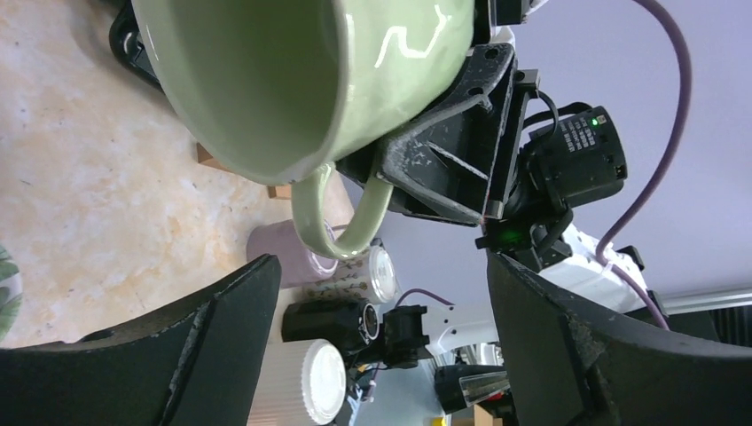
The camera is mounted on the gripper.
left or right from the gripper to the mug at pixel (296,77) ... Left
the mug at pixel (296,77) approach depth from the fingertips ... 60 mm
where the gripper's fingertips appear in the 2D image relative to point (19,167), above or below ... Below
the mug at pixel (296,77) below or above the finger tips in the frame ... Above
